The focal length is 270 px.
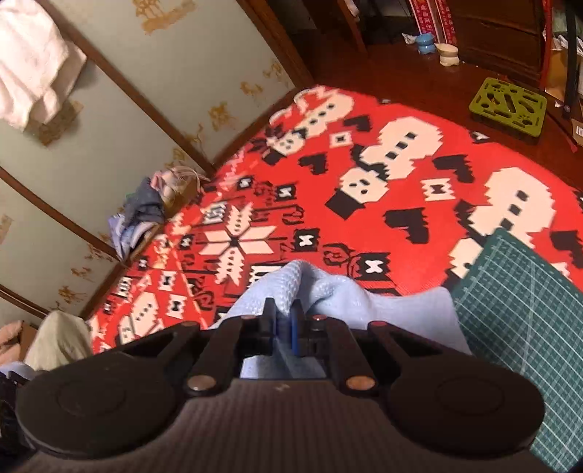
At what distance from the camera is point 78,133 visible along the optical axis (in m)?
0.868

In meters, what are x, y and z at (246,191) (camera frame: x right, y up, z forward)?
(-0.044, 0.058, 0.317)

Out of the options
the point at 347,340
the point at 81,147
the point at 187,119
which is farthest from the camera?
the point at 187,119

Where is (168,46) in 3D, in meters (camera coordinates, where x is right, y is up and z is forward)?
(-0.511, 0.859, 0.889)

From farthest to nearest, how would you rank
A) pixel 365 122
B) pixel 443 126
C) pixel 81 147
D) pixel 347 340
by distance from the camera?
pixel 81 147 > pixel 365 122 > pixel 443 126 > pixel 347 340

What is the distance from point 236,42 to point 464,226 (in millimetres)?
1328

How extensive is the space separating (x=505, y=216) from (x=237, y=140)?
1373mm

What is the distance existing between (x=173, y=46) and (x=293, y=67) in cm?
63.1

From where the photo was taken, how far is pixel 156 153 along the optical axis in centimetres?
114.5

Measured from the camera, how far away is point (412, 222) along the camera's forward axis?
199 mm

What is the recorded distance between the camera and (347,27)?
1.252 m

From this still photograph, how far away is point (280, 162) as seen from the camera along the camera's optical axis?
316mm

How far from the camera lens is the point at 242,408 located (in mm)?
48

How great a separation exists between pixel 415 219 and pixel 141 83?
123.7 cm

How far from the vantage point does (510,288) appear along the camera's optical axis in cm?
13.5

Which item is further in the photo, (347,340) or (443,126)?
(443,126)

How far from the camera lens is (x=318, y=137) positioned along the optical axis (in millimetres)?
306

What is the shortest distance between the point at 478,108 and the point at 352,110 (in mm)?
812

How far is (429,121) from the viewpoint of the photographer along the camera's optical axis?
23.7 centimetres

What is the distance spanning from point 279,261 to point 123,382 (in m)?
0.200

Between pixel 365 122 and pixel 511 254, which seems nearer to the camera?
pixel 511 254

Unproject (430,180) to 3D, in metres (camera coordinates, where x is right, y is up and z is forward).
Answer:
(0.128, 0.053, 0.208)

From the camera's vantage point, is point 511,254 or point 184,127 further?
point 184,127
